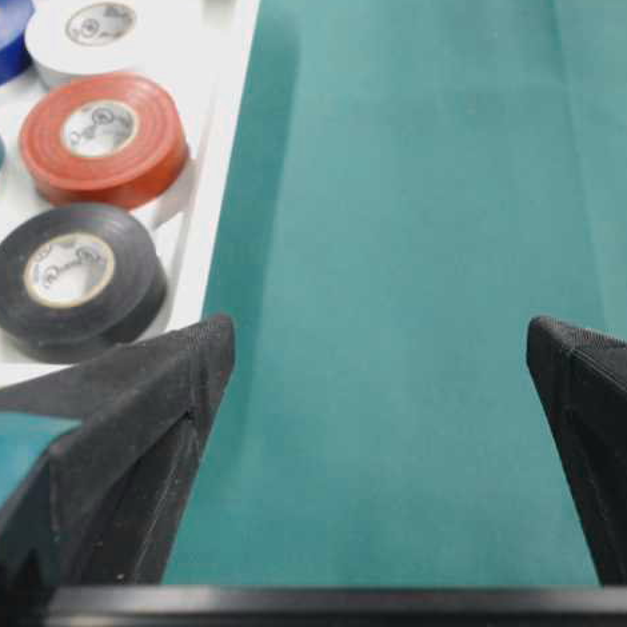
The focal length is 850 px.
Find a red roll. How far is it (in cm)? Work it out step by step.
Pixel: (104, 139)
Opposite edges: (31, 172), (177, 117)
Size in pixels = √((177 - 31)² + (172 - 117)²) = 156 px
True size ≈ 7.0 cm
Depth = focal length · true size / size in pixels = 850 · 7.0 / 156 = 38.1 cm
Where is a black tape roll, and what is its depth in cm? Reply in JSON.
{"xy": [74, 280], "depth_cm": 37.0}
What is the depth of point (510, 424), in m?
0.326
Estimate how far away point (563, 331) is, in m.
0.147
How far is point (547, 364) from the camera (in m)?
0.155
